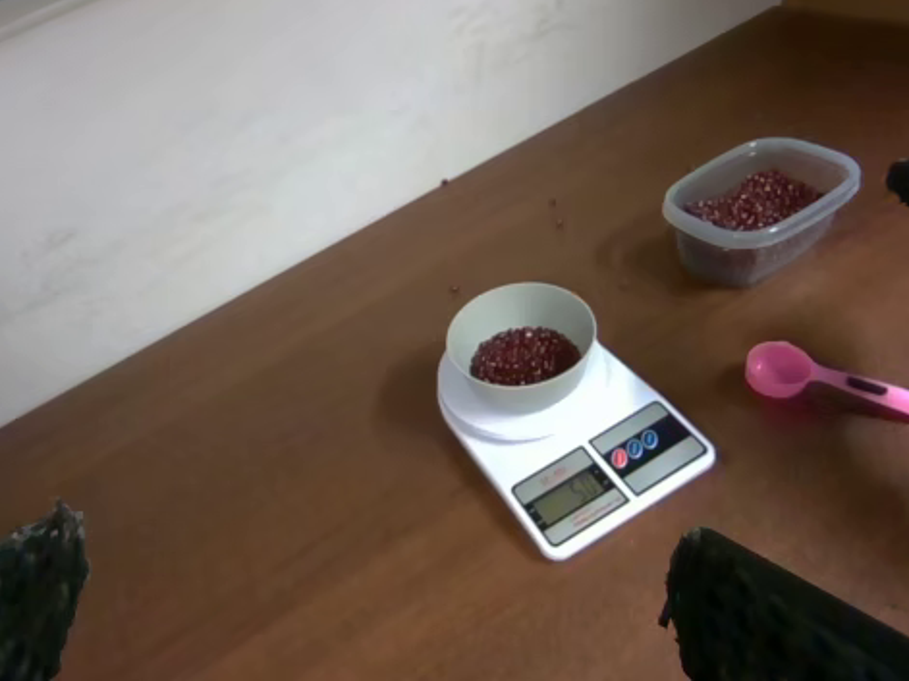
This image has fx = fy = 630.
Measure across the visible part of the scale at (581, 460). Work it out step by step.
Actual span ≈ 15.3 cm
Edges: (488, 477), (631, 371)
Apparent span = √((631 − 488)² + (477 − 371)²) = 178 px
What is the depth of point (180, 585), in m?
0.526
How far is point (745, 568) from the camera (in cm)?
8.1
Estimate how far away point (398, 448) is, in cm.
56.8
